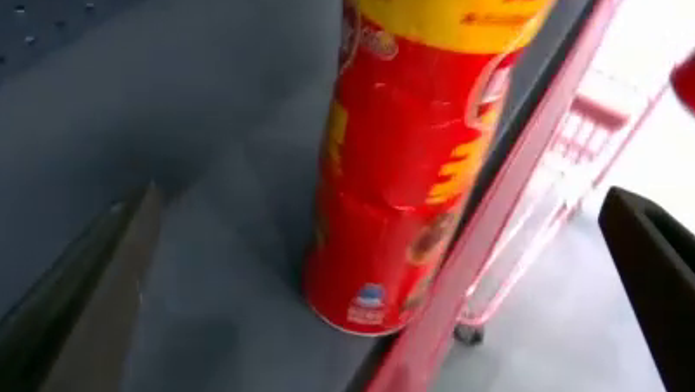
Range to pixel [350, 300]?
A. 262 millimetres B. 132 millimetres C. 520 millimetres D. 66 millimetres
A.
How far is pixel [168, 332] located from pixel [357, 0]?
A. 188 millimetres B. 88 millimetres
A.
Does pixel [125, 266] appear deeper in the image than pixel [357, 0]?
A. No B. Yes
A.
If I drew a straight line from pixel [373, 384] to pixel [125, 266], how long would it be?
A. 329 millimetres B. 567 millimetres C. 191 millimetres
C.
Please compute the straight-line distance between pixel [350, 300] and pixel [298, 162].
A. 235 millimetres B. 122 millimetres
B.
